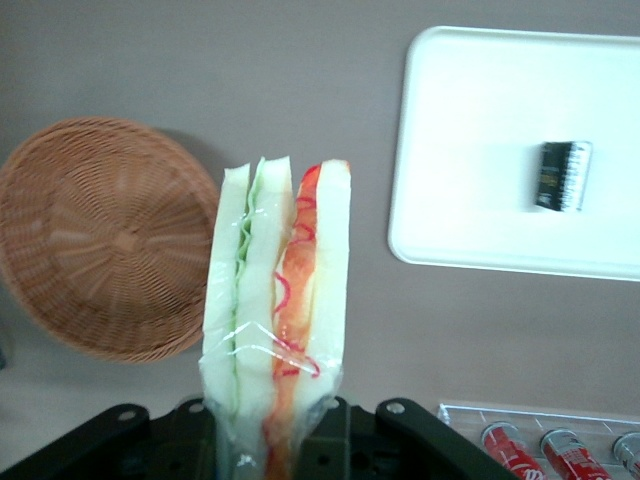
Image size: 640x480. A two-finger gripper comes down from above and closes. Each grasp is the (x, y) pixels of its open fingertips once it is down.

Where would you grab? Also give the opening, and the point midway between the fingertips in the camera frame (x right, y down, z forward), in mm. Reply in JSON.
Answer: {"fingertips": [[540, 213], [580, 137]], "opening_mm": 89, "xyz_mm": [263, -76, 429]}

